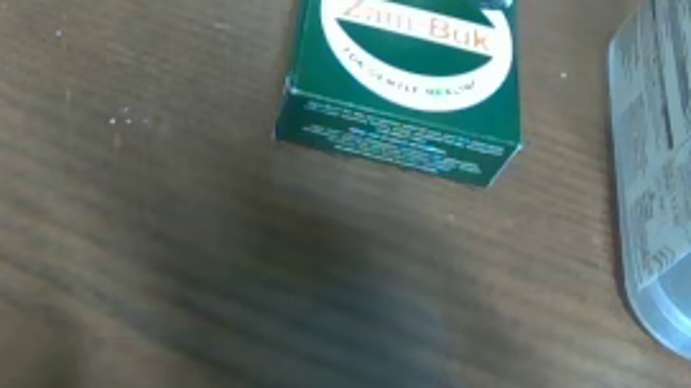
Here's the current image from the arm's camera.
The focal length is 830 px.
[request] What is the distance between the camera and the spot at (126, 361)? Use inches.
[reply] 8 inches
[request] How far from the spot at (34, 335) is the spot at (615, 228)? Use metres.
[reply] 0.16 metres
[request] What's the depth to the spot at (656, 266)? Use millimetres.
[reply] 221 millimetres
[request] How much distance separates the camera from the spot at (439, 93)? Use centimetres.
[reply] 22 centimetres
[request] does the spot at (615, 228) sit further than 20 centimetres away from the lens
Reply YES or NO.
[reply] YES
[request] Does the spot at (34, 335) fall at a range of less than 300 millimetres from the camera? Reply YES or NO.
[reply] YES
